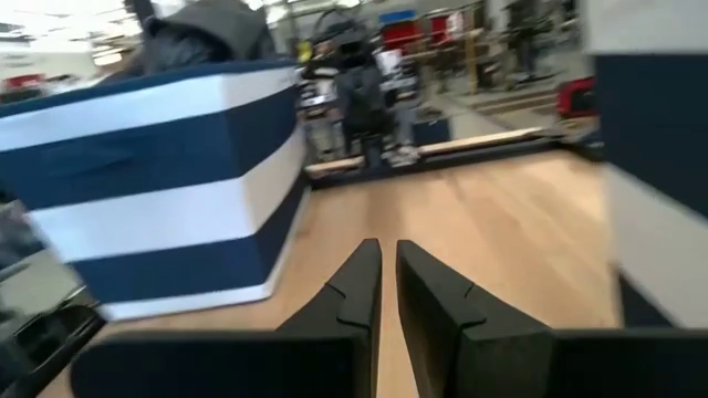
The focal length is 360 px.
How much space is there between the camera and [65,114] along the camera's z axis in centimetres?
33.5

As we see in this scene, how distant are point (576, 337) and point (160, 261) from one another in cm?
44.3

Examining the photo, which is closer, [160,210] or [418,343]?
[418,343]

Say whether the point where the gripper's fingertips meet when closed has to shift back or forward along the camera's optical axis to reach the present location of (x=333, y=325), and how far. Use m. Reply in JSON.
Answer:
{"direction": "back", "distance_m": 0.049}

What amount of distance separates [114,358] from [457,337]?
0.162ft

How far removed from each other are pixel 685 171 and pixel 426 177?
0.575m

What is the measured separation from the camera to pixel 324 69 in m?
0.556

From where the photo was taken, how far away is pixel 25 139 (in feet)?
1.143

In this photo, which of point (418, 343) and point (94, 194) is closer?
point (418, 343)

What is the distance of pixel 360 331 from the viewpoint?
0.057 metres

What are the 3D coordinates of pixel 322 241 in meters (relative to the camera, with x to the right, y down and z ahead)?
(-0.046, 0.063, 0.550)

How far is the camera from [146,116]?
13.05 inches

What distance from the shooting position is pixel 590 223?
0.447 meters

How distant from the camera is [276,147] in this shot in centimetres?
45.4

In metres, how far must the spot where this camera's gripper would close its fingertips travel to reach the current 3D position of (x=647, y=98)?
0.143

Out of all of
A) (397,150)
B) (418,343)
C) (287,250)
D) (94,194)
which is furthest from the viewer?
(397,150)

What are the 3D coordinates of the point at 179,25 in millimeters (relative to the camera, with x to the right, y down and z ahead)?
(-215, -217, 445)

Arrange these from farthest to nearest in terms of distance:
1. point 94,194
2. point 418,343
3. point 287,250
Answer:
point 287,250 → point 94,194 → point 418,343

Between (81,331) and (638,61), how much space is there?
567mm

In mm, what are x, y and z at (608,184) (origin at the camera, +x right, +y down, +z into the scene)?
(153, -10, 213)

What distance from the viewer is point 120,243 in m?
0.398

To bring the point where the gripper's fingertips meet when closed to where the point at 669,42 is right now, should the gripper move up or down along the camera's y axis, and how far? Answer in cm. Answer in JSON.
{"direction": "up", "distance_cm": 7.8}

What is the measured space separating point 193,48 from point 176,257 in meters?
0.253

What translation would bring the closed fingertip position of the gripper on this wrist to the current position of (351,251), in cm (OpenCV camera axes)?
(-1.2, 5.4, 39.7)

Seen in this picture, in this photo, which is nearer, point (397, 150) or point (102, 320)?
point (102, 320)

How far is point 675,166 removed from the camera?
5.95 inches

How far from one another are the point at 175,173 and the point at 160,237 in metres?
0.083
